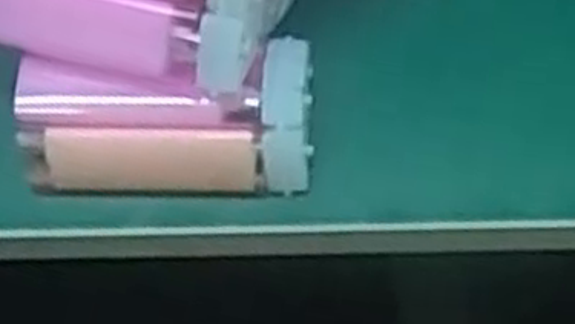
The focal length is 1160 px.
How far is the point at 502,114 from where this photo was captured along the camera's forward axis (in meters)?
0.294

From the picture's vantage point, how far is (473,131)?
29.2 cm

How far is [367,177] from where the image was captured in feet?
0.928

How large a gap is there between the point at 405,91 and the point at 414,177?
0.079 feet

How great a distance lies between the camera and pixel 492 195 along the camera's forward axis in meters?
0.284

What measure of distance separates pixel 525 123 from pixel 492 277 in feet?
0.438

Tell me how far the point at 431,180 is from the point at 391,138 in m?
0.014

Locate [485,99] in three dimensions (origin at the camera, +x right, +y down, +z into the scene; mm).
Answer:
(51, -16, 296)

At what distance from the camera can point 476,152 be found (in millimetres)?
289

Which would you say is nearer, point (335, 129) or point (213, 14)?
point (213, 14)

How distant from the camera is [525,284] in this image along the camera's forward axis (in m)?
0.404

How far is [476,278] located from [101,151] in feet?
0.644

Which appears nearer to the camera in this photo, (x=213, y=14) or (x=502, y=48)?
(x=213, y=14)

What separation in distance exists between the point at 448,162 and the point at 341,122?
0.093 ft

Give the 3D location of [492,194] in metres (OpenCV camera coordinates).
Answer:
(0.051, 0.008, 0.284)

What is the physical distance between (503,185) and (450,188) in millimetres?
14

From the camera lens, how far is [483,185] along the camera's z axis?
0.285m

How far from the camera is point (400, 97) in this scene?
11.57 inches

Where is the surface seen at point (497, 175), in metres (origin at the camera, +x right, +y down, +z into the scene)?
(0.052, 0.003, 0.286)

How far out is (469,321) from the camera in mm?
427
